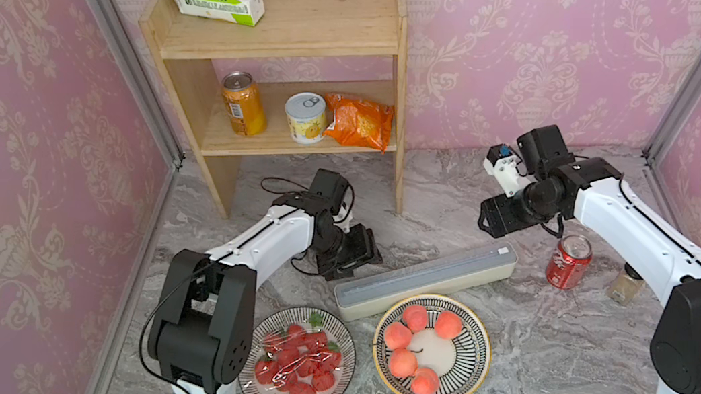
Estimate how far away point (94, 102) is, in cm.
94.5
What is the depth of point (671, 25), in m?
0.991
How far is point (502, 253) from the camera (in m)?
0.973
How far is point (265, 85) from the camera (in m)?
1.091
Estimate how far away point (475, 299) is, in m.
0.978
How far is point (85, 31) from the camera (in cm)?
91.8
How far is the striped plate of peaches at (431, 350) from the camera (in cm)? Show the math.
Edge pixels: (390, 391), (472, 309)
Real size ≈ 21.0 cm
Apparent size = √((472 − 390)² + (391 − 309)²) = 116 px
Focal length ≈ 500 px
Depth = focal length × real size ÷ apparent size = 500 × 21.0 ÷ 116 = 90.5 cm
